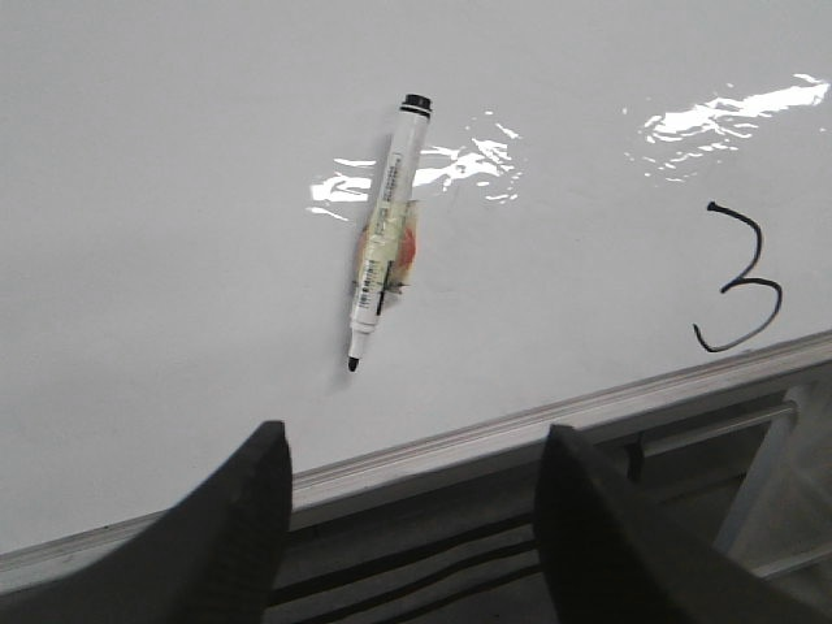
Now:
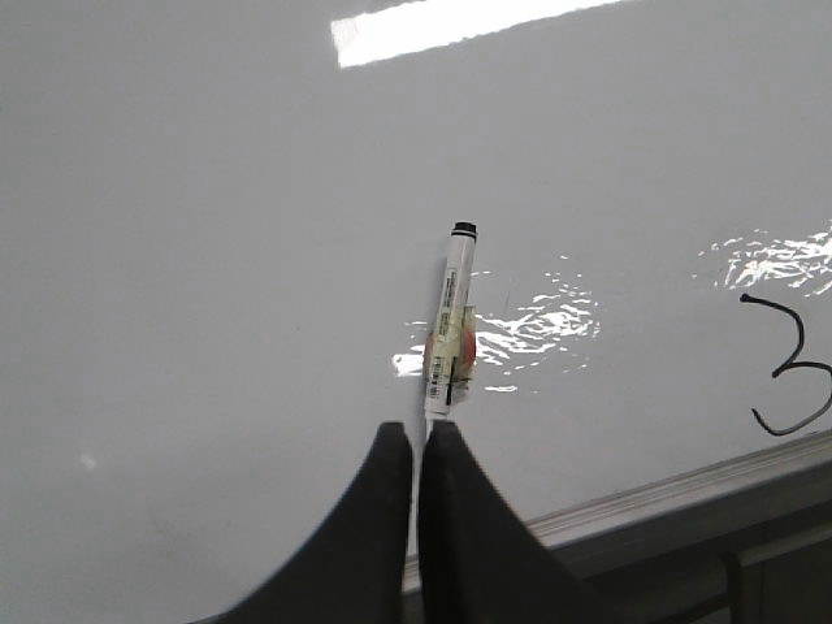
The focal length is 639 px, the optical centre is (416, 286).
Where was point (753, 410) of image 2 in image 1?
[694, 325]
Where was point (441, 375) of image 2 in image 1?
[373, 281]
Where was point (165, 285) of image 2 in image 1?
[20, 140]
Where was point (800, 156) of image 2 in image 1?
[801, 46]
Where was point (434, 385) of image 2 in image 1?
[365, 293]
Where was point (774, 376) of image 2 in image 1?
[722, 291]
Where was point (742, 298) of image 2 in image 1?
[709, 206]
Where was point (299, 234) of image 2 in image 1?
[201, 86]
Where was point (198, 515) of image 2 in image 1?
[78, 420]
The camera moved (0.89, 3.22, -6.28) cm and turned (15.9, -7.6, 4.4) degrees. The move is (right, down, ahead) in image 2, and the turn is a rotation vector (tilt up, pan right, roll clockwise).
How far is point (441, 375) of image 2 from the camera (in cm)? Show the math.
Same point in image 1: (373, 281)
Lens distortion: small
Corrected for the turn = (373, 281) rotated by (-15.9, 7.6, -4.4) degrees = (465, 463)
Shift in y = 463 − 375 = 88 px
Pixels from centre = 463 − 286 = 177 px
Depth = (focal length × move down − pixels from centre × move ahead) ÷ shift = (639 × 3.22 − 177 × (-6.28)) ÷ 88 = (2057.58 − (-1111.56)) ÷ 88 = 3169.14 ÷ 88 = 36.0 cm
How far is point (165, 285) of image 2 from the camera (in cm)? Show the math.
Same point in image 1: (20, 140)
Lens distortion: small
Corrected for the turn = (20, 140) rotated by (-15.9, 7.6, -4.4) degrees = (132, 349)
Shift in y = 349 − 285 = 64 px
Pixels from centre = 349 − 286 = 63 px
Depth = (focal length × move down − pixels from centre × move ahead) ÷ shift = (639 × 3.22 − 63 × (-6.28)) ÷ 64 = (2057.58 − (-395.64)) ÷ 64 = 2453.22 ÷ 64 = 38.3 cm
